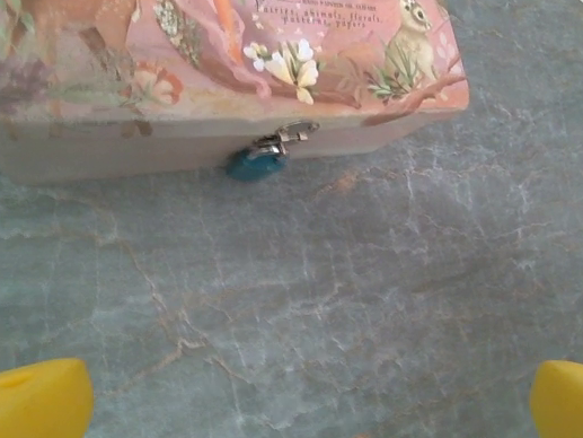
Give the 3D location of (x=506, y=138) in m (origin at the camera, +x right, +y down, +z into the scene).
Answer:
(0.208, -0.078, 0.419)

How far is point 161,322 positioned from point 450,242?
231mm

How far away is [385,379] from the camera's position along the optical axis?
0.296 meters

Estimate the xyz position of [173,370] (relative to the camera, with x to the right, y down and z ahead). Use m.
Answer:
(-0.061, 0.079, 0.232)

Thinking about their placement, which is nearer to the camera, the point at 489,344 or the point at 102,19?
the point at 102,19

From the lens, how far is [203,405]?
0.775ft

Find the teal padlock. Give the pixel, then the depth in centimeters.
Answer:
[254, 163], 23.4 centimeters

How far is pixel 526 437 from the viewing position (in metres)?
0.353

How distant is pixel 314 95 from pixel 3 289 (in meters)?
0.166

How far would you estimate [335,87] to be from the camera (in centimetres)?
20.9

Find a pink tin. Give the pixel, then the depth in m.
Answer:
(175, 46), 0.173 m

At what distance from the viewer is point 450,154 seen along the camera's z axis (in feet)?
1.222

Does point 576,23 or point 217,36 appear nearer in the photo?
point 217,36

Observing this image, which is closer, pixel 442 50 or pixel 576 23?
pixel 442 50

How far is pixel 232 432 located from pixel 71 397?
0.172 meters

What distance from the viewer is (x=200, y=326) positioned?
0.797 feet

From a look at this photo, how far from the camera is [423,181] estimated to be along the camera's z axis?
350 millimetres

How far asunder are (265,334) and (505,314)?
0.225 m

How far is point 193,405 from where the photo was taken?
0.234 metres
